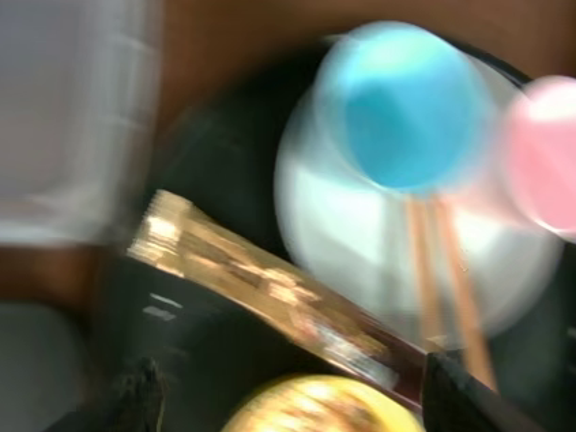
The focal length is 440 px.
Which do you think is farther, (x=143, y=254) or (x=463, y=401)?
(x=143, y=254)

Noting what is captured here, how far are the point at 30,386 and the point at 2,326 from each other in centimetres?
3.7

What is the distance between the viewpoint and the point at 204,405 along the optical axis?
0.264 m

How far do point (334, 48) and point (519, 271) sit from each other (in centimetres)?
19.4

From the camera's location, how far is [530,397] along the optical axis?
12.08 inches

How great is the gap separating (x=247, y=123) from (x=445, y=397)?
8.83 inches

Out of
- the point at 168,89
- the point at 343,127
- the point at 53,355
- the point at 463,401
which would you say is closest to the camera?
the point at 463,401

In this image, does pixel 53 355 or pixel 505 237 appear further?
pixel 505 237

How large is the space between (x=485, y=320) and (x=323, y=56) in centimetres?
20.1

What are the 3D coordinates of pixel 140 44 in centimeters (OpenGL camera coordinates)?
(-8.9, 10.4, -26.9)

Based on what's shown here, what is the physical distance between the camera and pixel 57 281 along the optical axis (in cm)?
25.3

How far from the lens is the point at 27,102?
0.252 meters

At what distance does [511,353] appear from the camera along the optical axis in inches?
12.02

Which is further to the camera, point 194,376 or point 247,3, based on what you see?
point 247,3

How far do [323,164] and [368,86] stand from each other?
0.236 ft

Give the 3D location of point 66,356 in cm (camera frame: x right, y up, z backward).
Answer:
(-12.6, -8.0, -25.1)

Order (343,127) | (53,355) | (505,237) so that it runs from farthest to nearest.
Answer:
(505,237), (53,355), (343,127)

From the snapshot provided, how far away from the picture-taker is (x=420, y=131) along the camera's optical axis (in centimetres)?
22.5

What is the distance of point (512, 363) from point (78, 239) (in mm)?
297

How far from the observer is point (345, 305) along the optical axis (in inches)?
10.35

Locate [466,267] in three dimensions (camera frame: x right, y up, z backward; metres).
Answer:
(0.122, -0.035, -0.299)

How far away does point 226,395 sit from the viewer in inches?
10.52

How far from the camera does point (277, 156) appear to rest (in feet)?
0.922
